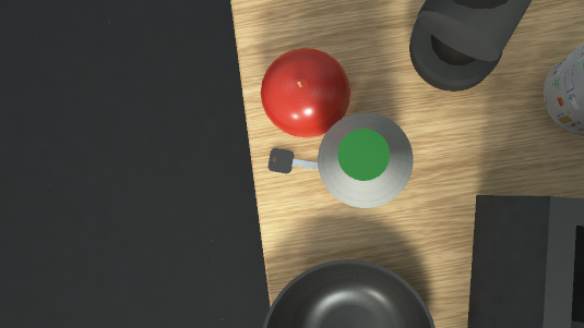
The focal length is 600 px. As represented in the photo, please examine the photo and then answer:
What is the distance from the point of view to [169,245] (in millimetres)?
1352

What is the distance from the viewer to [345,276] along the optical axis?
19.79 inches

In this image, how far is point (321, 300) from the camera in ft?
1.69

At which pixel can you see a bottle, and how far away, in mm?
(365, 160), 339 mm

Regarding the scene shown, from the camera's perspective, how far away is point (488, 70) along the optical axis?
47.7 cm

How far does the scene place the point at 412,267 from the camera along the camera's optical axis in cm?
51.1

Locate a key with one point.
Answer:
(287, 161)

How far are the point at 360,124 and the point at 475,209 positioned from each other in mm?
185

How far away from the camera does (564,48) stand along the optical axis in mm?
502

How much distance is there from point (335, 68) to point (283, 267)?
0.592ft

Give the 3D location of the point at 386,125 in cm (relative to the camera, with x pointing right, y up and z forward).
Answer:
(6.2, 2.5, 38.2)

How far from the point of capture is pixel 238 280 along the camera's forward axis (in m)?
1.33

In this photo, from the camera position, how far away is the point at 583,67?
1.306 ft

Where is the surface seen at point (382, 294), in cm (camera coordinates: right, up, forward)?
(7.7, -11.1, 50.4)
